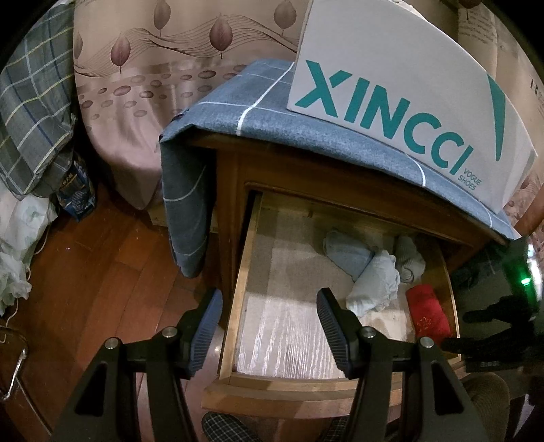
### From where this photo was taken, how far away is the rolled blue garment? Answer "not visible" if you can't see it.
~31.0 cm

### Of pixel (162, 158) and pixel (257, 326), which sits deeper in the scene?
pixel (257, 326)

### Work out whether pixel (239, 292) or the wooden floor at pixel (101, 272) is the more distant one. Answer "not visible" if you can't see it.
the wooden floor at pixel (101, 272)

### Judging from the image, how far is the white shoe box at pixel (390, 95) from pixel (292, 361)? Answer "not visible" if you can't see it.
~29.7 cm

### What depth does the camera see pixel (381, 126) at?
~12.6 cm

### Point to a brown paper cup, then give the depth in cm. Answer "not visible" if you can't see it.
not visible

